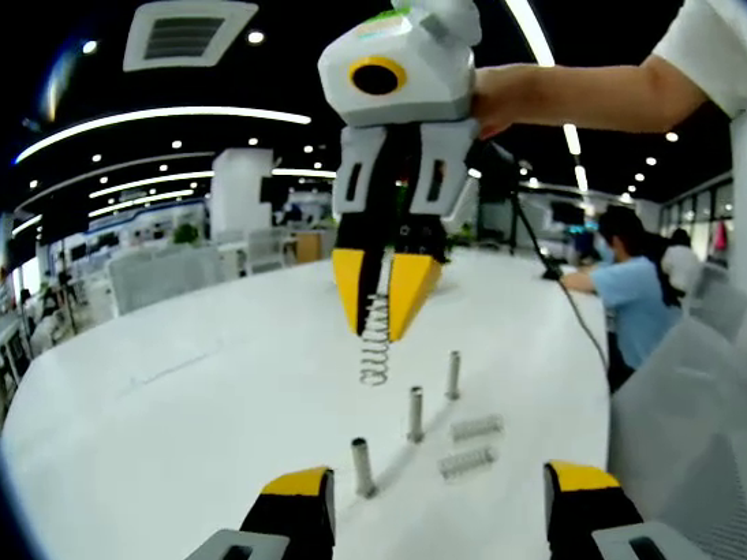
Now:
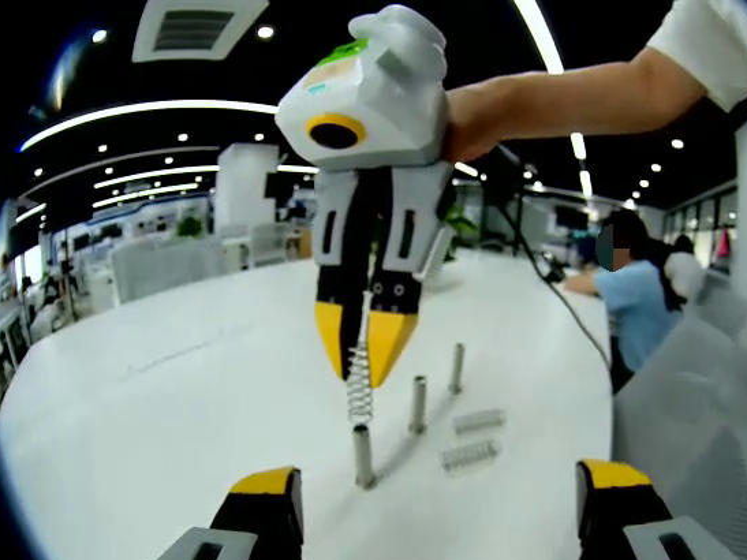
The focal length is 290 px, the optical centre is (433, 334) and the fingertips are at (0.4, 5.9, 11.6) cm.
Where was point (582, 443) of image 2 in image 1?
[578, 447]
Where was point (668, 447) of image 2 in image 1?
[666, 448]
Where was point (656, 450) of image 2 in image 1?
[653, 451]
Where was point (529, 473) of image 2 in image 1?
[526, 479]
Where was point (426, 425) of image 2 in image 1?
[424, 433]
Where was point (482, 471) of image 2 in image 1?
[480, 478]
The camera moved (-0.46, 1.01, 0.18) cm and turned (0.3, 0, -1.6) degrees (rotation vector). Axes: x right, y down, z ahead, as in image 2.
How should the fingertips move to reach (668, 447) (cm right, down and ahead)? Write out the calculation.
Same point in image 1: (666, 448)
Lens distortion: too large to triangulate
Depth by eye ~ 19.5 cm
Right of the camera ~ 22.7 cm
Down from the camera ~ 11.0 cm
From the fingertips = (right, down, depth) - fingertips = (22.7, 11.0, 19.5) - (0.4, 5.9, 11.6) = (22.3, 5.1, 7.9) cm
Between the fingers? no
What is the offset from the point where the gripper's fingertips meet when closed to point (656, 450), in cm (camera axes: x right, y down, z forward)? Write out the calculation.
Same point in image 1: (653, 451)
Lens distortion: too large to triangulate
Depth by eye ~ 20.9 cm
Right of the camera ~ 22.3 cm
Down from the camera ~ 11.6 cm
From the fingertips = (right, down, depth) - fingertips = (22.3, 11.6, 20.9) - (0.4, 5.9, 11.6) = (21.9, 5.7, 9.3) cm
Between the fingers? no
